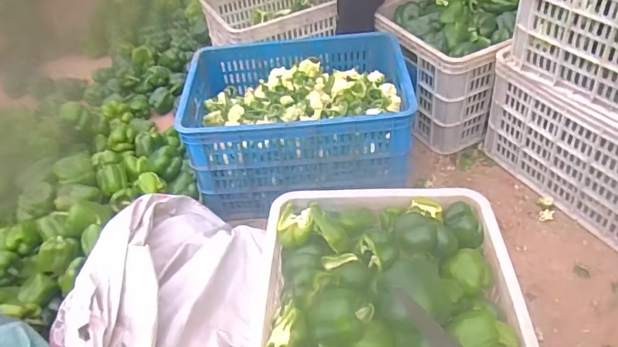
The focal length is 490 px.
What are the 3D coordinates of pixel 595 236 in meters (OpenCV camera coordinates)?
(0.622, 0.137, 1.072)

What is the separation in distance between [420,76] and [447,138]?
0.605 feet

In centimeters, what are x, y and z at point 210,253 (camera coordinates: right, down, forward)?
(-17.3, 14.0, 86.3)

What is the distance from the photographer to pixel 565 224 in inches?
43.66

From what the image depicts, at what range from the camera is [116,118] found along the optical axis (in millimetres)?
1469

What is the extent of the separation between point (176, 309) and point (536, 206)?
851 millimetres

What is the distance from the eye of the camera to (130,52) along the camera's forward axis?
169.9cm

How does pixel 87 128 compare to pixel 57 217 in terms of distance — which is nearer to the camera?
pixel 57 217

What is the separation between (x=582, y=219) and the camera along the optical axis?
1107 millimetres

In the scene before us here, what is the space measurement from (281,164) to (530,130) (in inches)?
22.88

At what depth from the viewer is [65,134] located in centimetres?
123.2

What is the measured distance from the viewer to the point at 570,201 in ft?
3.682

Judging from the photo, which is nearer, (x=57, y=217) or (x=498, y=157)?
(x=57, y=217)

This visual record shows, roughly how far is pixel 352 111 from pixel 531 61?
0.392 metres

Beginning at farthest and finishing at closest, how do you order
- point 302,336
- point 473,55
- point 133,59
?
point 133,59, point 473,55, point 302,336

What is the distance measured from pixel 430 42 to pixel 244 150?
54.3cm

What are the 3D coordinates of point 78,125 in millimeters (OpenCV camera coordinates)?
(-595, -122, 1271)

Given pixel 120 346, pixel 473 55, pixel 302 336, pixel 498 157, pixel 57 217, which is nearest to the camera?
pixel 302 336

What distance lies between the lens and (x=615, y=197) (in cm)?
100.6

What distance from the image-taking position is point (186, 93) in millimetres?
1170

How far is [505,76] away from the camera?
1.128m

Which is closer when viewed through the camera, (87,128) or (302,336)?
(302,336)

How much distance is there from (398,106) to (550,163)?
1.212ft
